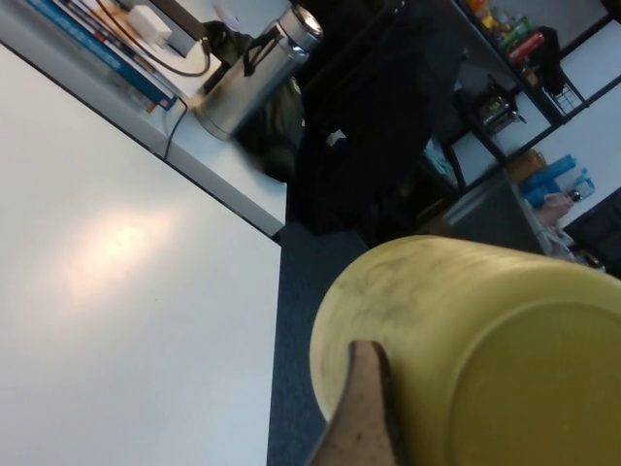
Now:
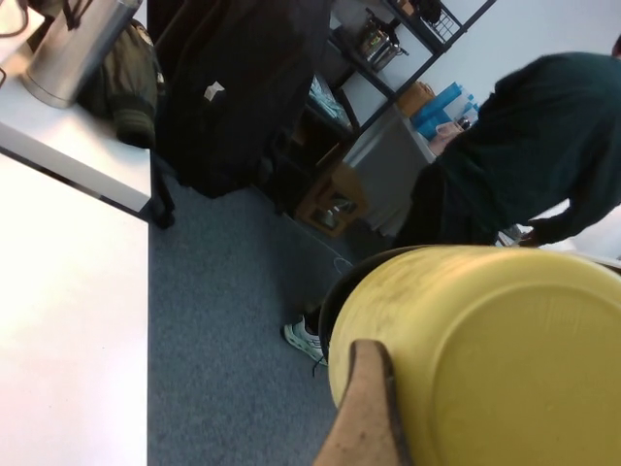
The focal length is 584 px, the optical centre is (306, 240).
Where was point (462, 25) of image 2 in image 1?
[585, 100]
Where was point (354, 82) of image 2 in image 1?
[465, 142]
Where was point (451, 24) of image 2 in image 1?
[574, 98]
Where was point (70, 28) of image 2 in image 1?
[245, 74]
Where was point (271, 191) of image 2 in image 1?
[368, 237]
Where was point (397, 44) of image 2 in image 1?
[515, 111]
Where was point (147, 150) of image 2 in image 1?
[285, 184]
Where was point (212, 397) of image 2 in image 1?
[291, 424]
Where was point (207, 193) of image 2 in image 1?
[313, 230]
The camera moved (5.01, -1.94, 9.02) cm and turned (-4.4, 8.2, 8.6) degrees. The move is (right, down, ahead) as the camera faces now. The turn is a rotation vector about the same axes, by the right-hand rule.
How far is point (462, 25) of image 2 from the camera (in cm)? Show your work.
Same point in image 1: (585, 100)
Lens distortion: small
Corrected for the turn = (585, 100) rotated by (4.4, -8.2, -8.6) degrees = (468, 27)
Shift in x = 468 − 462 = 6 px, too small to triangulate
Depth ≈ 308.8 cm
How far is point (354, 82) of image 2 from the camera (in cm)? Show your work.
Same point in image 1: (465, 142)
Lens distortion: small
Corrected for the turn = (465, 142) rotated by (4.4, -8.2, -8.6) degrees = (361, 82)
Shift in x = 361 − 354 = 7 px, too small to triangulate
Depth ≈ 342.2 cm
